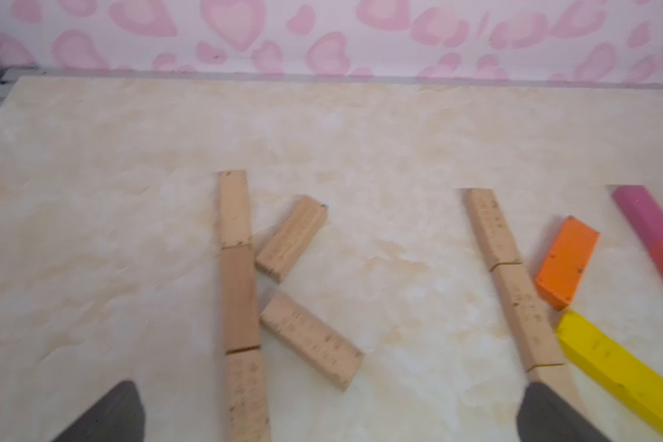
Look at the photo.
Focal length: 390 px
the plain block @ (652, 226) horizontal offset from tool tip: right: 30 centimeters
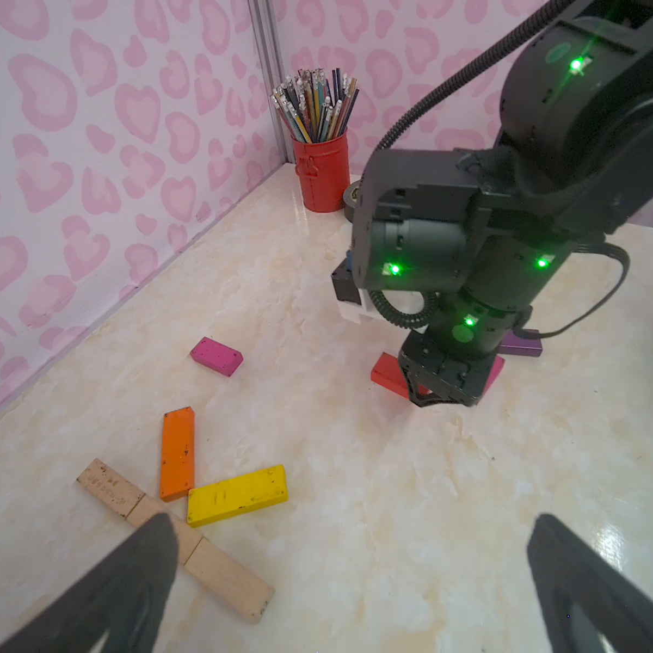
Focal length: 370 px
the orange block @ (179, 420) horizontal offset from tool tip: left: 19 centimeters
